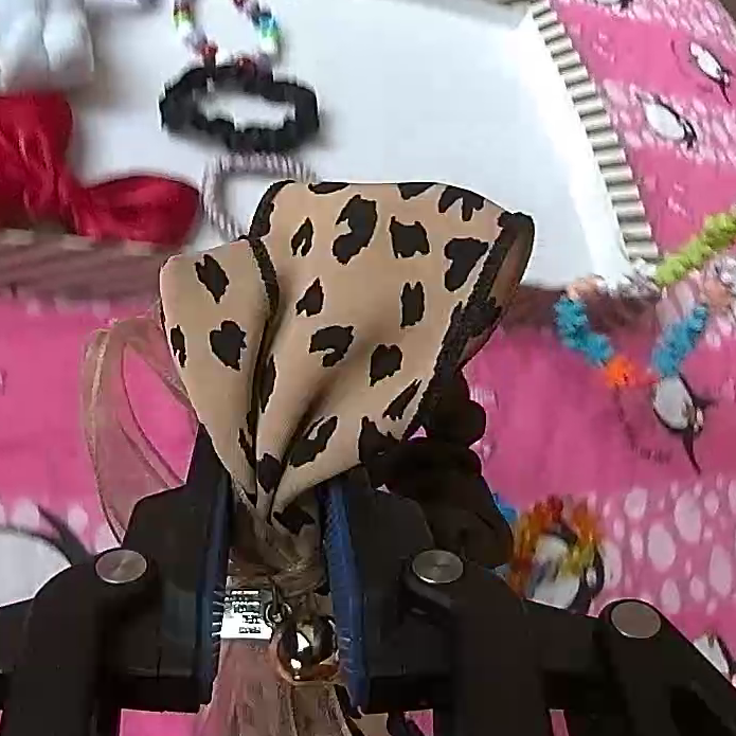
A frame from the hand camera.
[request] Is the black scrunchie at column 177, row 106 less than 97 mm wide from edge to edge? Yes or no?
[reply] yes
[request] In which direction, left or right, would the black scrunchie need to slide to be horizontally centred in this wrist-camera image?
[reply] right
